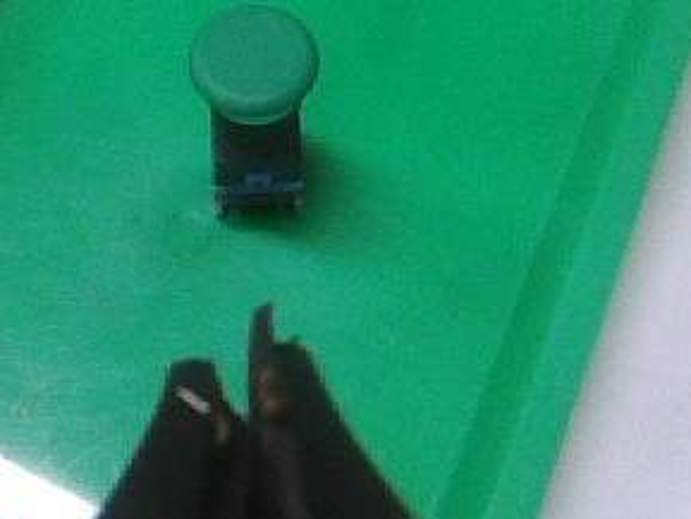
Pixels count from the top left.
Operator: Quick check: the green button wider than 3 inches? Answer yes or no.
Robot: no
